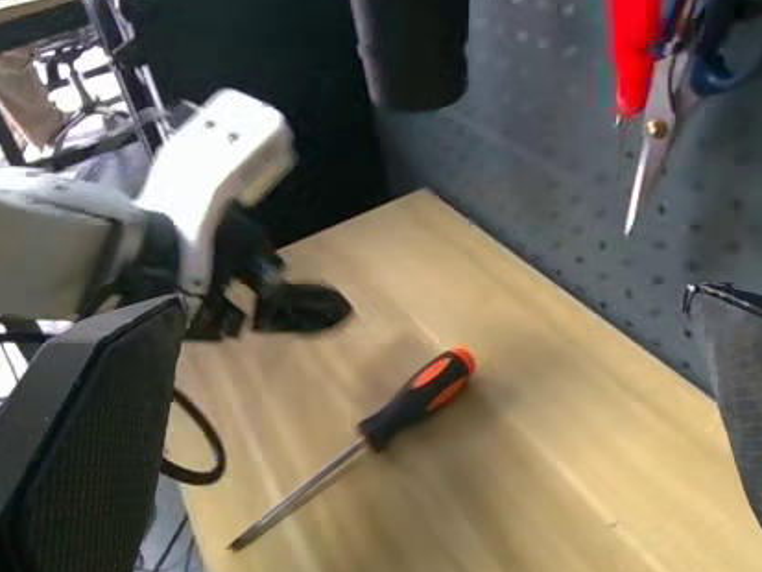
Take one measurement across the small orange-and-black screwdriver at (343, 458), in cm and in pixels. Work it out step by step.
Real size ~ 18.0 cm
Edge pixels: (231, 549), (472, 356)
Apparent size = sqrt((472 - 231)**2 + (549 - 356)**2) = 309 px
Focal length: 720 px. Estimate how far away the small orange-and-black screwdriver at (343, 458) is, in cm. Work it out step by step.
Depth = focal length * real size / apparent size = 720 * 18.0 / 309 = 41.9 cm
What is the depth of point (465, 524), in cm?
37.9
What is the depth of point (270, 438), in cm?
45.9
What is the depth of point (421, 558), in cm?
36.8
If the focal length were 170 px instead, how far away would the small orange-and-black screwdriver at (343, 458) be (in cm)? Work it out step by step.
Depth = focal length * real size / apparent size = 170 * 18.0 / 309 = 9.9 cm
